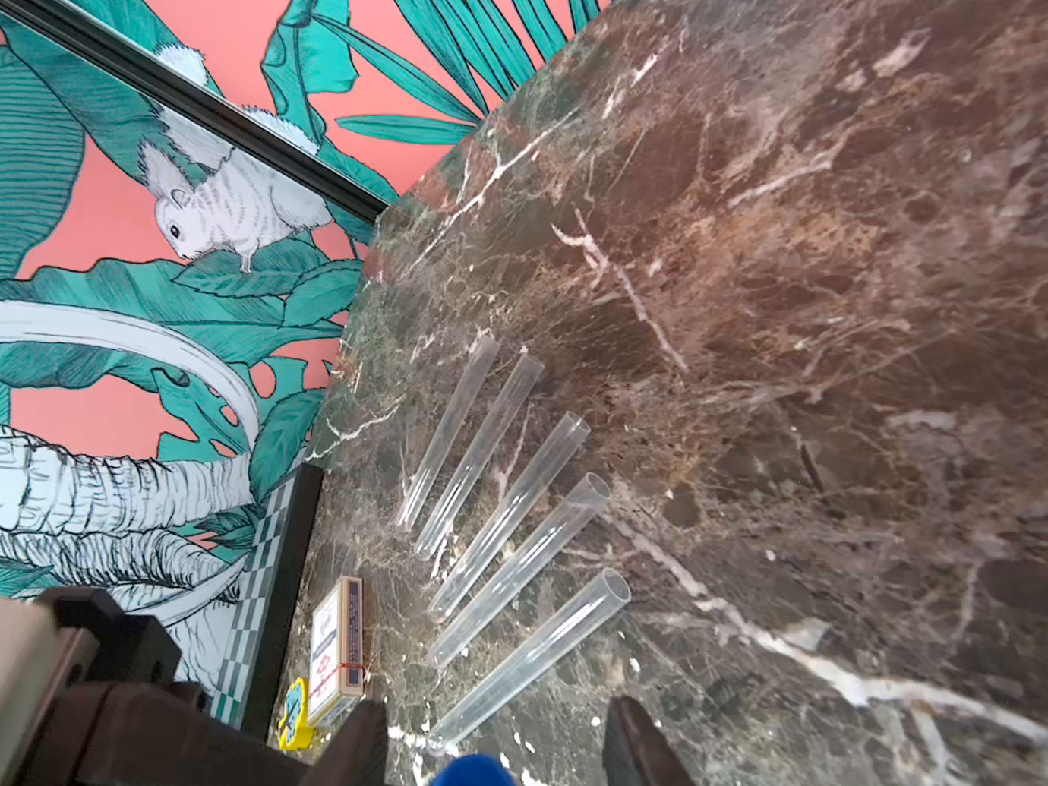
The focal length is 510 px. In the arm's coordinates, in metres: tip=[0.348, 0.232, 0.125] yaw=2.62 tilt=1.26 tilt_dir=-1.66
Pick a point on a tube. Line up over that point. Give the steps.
Tube: at (569, 434)
Going straight down, the gripper lands at: (792, 744)
Error right in the image: about -0.068 m
Error up in the image: about 0.129 m
Image right, in the arm's axes = (cos(yaw), sin(yaw)) = (cos(2.62), sin(2.62)) = (-0.867, 0.498)
Image up, in the arm's axes = (-sin(yaw), cos(yaw)) = (-0.498, -0.867)
Move = error right * image right + error up * image up = -0.068 * (-0.867, 0.498) + 0.129 * (-0.498, -0.867) = (-0.005, -0.146) m
Goal = tip + move = (0.348, 0.232) + (-0.005, -0.146) = (0.343, 0.086) m
Length of the move = sqrt((-0.005)^2 + (-0.146)^2) = 0.146 m
Already lined up (within 0.02 m)? 0.146 >= 0.02, so no
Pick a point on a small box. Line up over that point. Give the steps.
Small box: at (336, 636)
Going straight down, the gripper lands at: (792, 744)
Error right in the image: about -0.313 m
Error up in the image: about 0.076 m
Image right, in the arm's axes = (cos(yaw), sin(yaw)) = (cos(2.62), sin(2.62)) = (-0.867, 0.498)
Image up, in the arm's axes = (-sin(yaw), cos(yaw)) = (-0.498, -0.867)
Move = error right * image right + error up * image up = -0.313 * (-0.867, 0.498) + 0.076 * (-0.498, -0.867) = (0.234, -0.222) m
Goal = tip + move = (0.348, 0.232) + (0.234, -0.222) = (0.582, 0.010) m
Length of the move = sqrt(0.234^2 + (-0.222)^2) = 0.323 m
Already lined up (within 0.02 m)? 0.323 >= 0.02, so no
